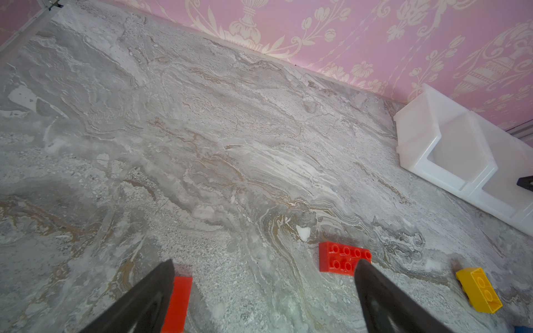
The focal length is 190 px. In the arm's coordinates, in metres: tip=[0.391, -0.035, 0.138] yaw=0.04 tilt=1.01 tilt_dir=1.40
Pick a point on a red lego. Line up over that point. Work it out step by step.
Red lego: pixel (178, 300)
Spot straight below the gripper: (224, 274)
Offset right in the picture ~ -0.041 m
Offset up in the picture ~ -0.019 m
Picture right, in the arm's axes = (cos(yaw), sin(yaw)) = (cos(0.04), sin(0.04)) = (0.999, 0.040)
Picture up, in the arm's axes = (-sin(yaw), cos(yaw)) = (-0.040, 0.999)
Move = offset right * picture right + offset up * picture up = -0.041 * (0.999, 0.040) + (-0.019) * (-0.040, 0.999) = (-0.040, -0.021) m
Target = tip + move = (0.391, -0.035) + (-0.040, -0.021) = (0.351, -0.056) m
Distance to move = sqrt((-0.040)**2 + (-0.021)**2) = 0.045 m
Lined up before the move (within 0.02 m)? 0.045 >= 0.02, so no
